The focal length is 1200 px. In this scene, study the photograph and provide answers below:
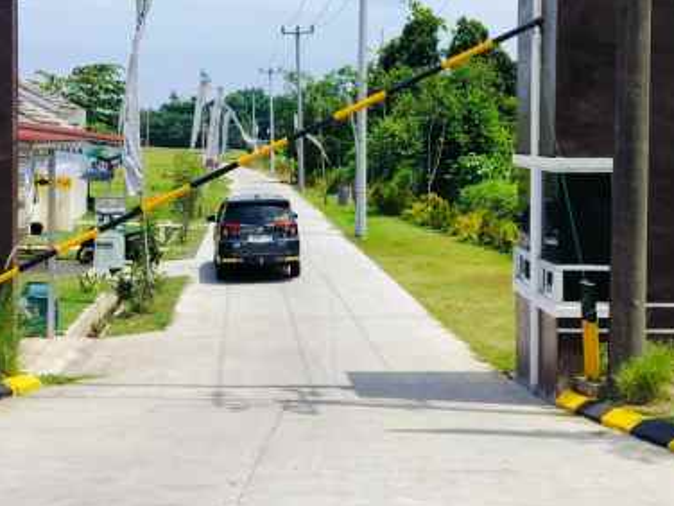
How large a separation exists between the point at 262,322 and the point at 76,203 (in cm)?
2404

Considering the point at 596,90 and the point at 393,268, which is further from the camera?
the point at 393,268

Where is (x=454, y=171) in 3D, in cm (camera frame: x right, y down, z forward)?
(424, -297, 4366)

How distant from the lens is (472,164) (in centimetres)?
4223

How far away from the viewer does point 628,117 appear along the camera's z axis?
10.7 metres

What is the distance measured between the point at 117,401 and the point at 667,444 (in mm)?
4977

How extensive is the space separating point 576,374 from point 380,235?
922 inches

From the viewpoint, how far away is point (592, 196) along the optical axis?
12.2 metres

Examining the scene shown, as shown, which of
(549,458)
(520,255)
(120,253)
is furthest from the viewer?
(120,253)

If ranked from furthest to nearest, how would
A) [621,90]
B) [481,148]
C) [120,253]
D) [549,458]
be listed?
[481,148] → [120,253] → [621,90] → [549,458]

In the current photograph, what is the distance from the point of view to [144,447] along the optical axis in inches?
330

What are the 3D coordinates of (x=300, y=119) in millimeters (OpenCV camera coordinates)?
(-2123, -7718, 68979)

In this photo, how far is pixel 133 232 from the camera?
22.8 meters

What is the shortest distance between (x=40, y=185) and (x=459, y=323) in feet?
74.4

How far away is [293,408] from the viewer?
1100 centimetres

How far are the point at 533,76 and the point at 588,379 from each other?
126 inches

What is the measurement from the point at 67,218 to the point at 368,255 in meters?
11.9

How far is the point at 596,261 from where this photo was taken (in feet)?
40.1

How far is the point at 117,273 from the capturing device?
66.5 ft

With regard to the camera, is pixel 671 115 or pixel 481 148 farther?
pixel 481 148

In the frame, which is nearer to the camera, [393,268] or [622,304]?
[622,304]

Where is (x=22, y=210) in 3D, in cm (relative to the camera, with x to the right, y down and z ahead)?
(-845, -112, 3185)

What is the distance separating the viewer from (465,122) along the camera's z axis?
43990 millimetres
